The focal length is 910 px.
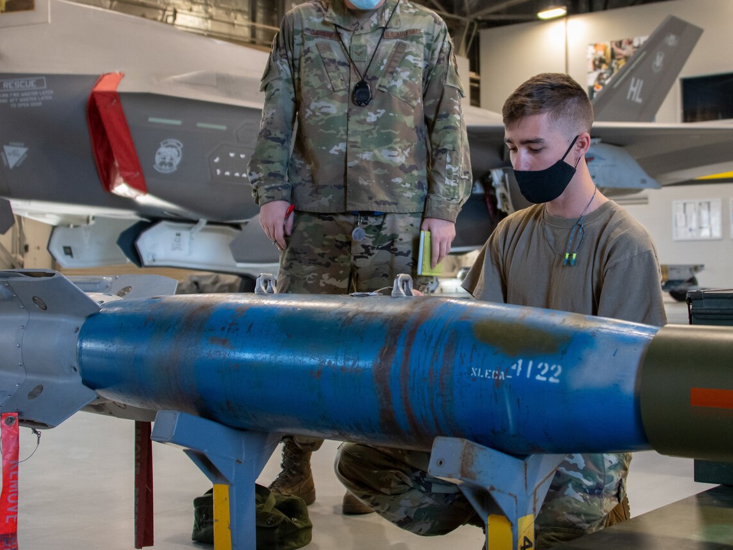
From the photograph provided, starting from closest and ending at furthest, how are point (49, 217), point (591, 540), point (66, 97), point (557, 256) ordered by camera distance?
point (591, 540), point (557, 256), point (66, 97), point (49, 217)

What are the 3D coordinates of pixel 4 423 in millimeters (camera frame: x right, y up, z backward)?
(-919, -378, -2353)

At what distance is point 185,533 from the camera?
2968mm

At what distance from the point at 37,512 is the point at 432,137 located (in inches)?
74.1

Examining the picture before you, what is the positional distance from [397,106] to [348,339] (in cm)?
144

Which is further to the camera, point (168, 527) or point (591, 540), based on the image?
point (168, 527)

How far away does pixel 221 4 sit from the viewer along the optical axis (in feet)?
55.2

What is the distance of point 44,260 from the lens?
1626 cm

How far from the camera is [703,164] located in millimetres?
10007

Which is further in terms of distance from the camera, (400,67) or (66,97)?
(66,97)

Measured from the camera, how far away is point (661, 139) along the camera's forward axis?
9078mm

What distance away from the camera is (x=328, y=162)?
3.05 metres

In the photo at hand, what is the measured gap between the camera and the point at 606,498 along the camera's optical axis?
206cm

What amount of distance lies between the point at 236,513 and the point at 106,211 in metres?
6.00

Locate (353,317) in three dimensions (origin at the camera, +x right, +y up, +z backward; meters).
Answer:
(-0.03, -0.09, -1.86)

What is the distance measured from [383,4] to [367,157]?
1.72ft

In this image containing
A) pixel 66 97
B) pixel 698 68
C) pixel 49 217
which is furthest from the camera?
pixel 698 68

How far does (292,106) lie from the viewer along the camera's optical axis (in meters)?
3.13

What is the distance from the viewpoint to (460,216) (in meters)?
8.52

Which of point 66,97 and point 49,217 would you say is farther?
point 49,217

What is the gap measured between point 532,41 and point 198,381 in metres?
19.5

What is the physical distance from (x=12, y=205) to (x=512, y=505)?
6.41 m

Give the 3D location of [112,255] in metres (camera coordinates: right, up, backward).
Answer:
(-2.46, 0.19, -8.94)
